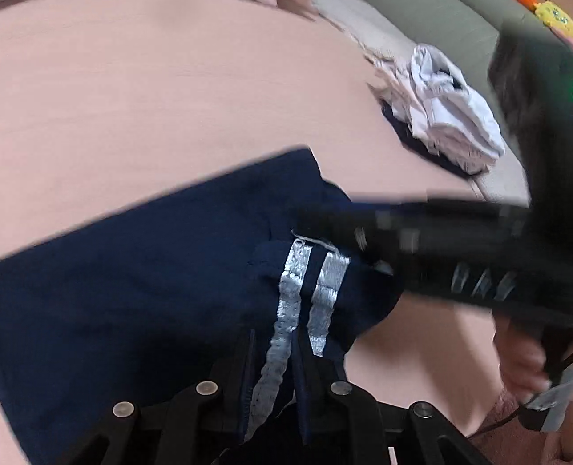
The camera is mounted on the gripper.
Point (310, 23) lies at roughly 20.0 in from the camera.
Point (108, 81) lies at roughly 7.6 in from the camera.
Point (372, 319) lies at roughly 5.5 in from the camera.
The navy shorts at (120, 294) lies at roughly 4.7 in from the camera.
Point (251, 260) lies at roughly 6.2 in from the camera.
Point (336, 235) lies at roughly 5.0 in from the camera.
